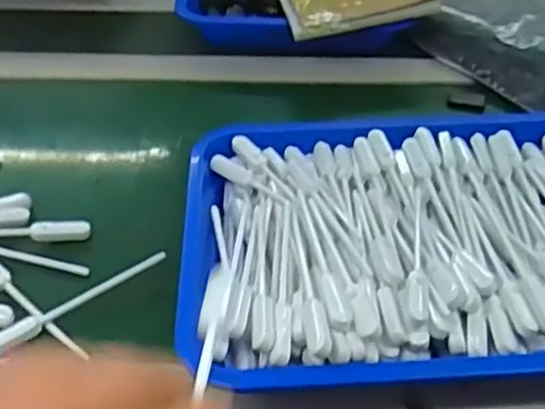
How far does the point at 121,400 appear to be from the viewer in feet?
0.824

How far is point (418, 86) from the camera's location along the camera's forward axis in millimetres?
744

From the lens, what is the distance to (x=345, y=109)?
2.512 feet

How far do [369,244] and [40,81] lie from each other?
466mm

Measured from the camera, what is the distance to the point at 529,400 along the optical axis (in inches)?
18.04

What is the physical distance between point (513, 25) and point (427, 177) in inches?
10.89

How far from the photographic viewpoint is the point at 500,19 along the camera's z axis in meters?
0.745

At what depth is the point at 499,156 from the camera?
1.921 ft

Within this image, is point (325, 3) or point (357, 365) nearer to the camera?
point (357, 365)

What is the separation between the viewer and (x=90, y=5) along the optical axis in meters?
0.844

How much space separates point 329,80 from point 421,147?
219 mm

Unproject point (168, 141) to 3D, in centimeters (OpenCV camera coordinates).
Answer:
(-11.2, -6.8, 76.0)

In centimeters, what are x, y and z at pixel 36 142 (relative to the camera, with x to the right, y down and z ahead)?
(-24.0, -6.3, 72.2)

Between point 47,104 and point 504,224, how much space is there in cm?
50.2

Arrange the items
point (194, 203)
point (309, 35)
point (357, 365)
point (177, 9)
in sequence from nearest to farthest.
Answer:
point (357, 365) < point (194, 203) < point (309, 35) < point (177, 9)

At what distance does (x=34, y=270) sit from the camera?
56.3 centimetres

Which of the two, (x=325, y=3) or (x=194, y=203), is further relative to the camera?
(x=325, y=3)

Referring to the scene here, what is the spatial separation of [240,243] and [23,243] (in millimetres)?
187

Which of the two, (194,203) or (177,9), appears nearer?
(194,203)

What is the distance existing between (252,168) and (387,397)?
222 millimetres

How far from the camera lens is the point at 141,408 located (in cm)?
25.4

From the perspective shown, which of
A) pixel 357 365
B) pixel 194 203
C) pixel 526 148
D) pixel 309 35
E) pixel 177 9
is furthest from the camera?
pixel 177 9

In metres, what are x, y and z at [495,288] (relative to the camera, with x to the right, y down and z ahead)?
(0.152, 0.058, 0.469)
